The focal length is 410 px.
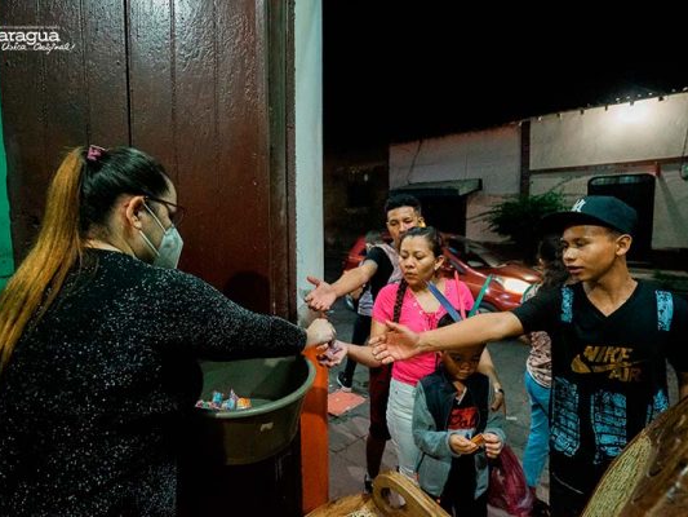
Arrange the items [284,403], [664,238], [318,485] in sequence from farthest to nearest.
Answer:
[664,238] → [318,485] → [284,403]

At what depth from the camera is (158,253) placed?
1.56m

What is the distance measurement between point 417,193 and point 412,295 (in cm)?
1591

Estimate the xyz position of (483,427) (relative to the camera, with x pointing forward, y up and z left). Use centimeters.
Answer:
(234, -96, -79)

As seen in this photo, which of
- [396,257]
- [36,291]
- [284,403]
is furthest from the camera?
[396,257]

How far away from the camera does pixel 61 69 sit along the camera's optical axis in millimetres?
2179

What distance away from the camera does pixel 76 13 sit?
7.12ft

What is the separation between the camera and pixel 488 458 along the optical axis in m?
2.27

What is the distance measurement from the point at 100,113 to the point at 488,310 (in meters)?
5.63

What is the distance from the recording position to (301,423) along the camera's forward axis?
2592 mm

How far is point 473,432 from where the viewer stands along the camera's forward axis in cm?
231

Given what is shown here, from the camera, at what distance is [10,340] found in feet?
3.84

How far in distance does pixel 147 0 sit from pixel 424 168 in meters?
17.0

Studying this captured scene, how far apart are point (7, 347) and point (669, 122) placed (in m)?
15.9

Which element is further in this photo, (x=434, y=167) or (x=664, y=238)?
(x=434, y=167)

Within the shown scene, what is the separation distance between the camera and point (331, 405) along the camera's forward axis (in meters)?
4.57

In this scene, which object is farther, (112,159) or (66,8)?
(66,8)

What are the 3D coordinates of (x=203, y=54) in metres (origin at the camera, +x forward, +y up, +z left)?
(2.20, 1.11, 0.77)

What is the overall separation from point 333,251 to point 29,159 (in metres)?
19.7

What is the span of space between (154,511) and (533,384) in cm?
257

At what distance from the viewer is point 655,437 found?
1093 mm

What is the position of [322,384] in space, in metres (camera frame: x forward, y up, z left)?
(2.60, -0.80, 0.14)

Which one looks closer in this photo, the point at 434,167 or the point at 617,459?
the point at 617,459
